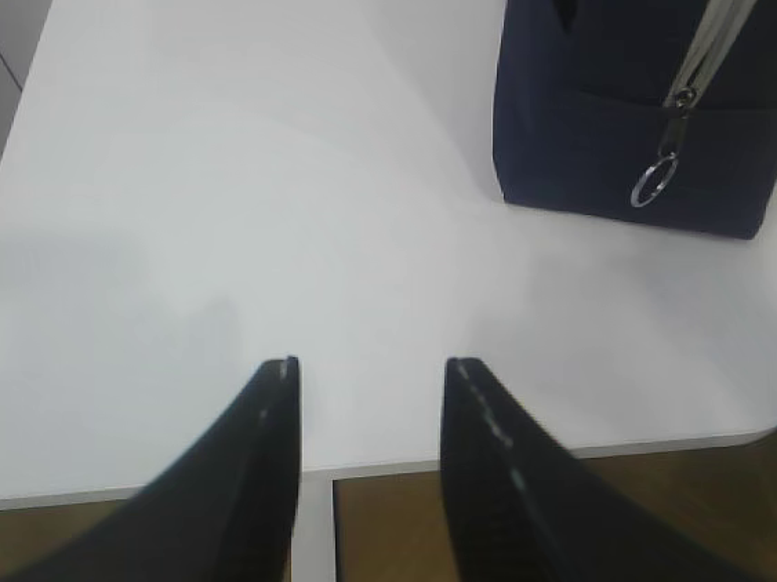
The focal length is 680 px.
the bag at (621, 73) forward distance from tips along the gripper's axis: 227 millimeters
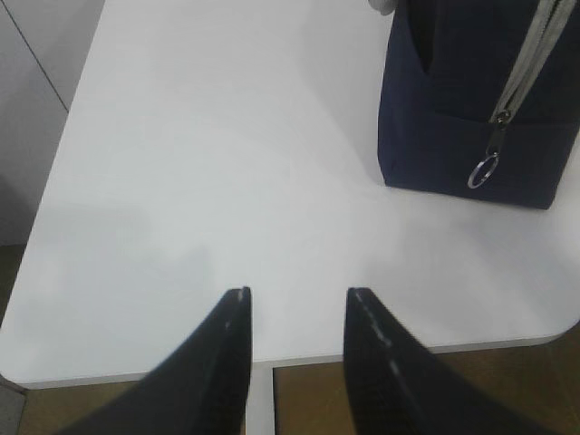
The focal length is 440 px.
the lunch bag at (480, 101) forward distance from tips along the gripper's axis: 224 millimeters
